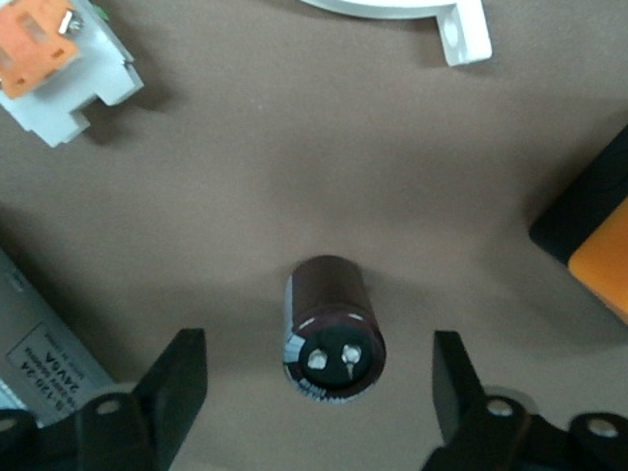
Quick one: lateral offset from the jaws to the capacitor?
From here, 0.6 cm right.
